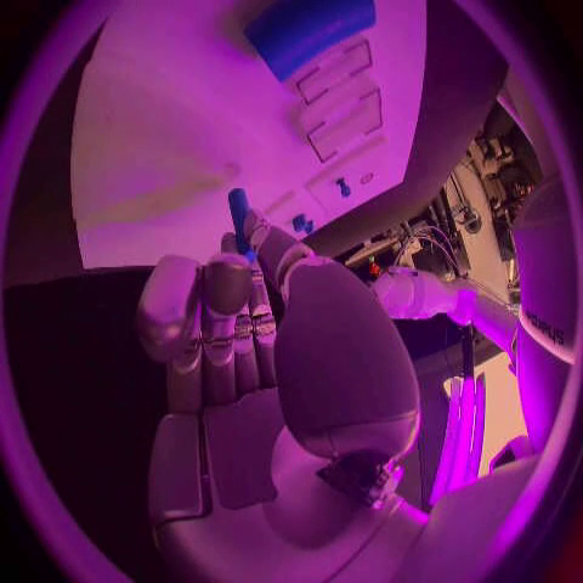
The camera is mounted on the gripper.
In the comparison between the point at x=358, y=174 and the point at x=185, y=131, the closer to the camera is the point at x=185, y=131.
The real-world distance between the point at x=358, y=174 and the point at x=352, y=117 is approximately 11.2 cm.
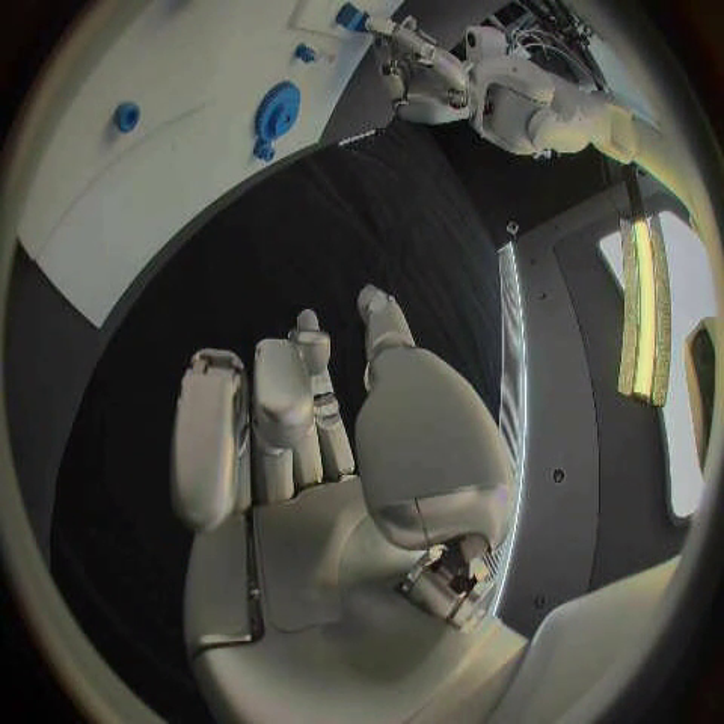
In the comparison between the point at x=490, y=365 and the point at x=204, y=184, the closer to the camera is the point at x=204, y=184.
The real-world distance between the point at x=471, y=273 and the point at x=204, y=184 is approximately 183.1 cm.
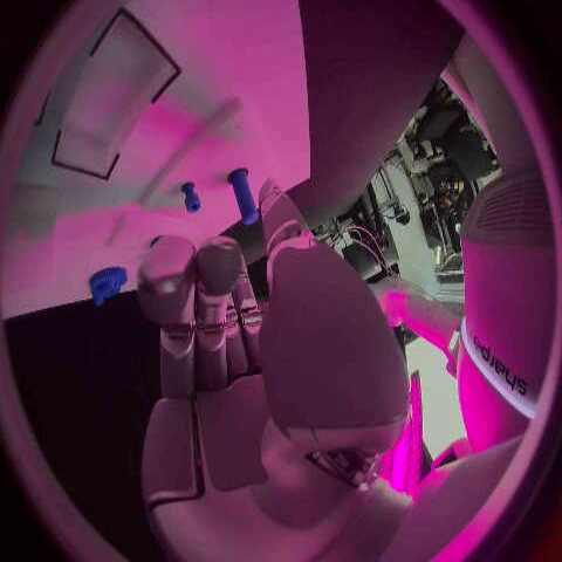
In the comparison between the point at x=178, y=159 and the point at x=162, y=205, the closer to the camera is the point at x=178, y=159.
The real-world distance between the point at x=158, y=224 and the point at x=369, y=125 is approximately 27.8 cm.
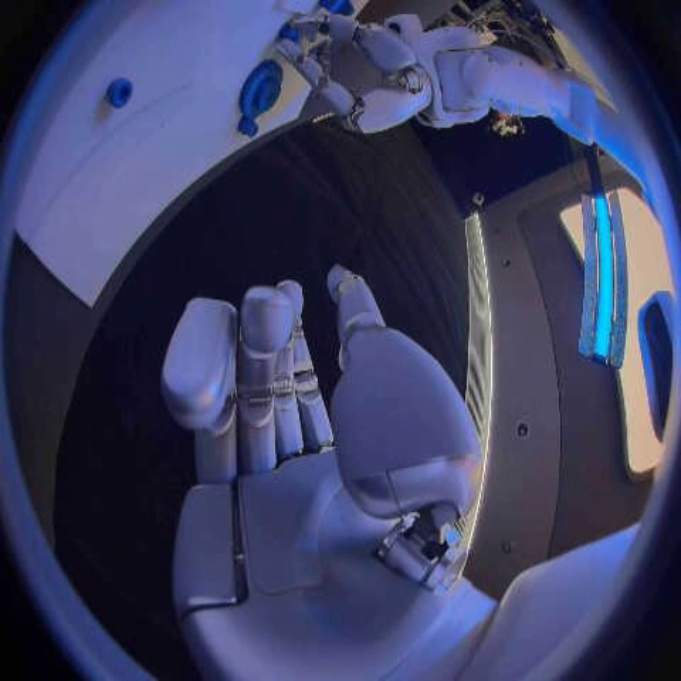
In the comparison between the point at x=416, y=301 and the point at x=441, y=246, the closer to the camera is the point at x=416, y=301.
The real-world distance between the point at x=440, y=256 and the point at x=441, y=240 is approximately 19.2 cm.
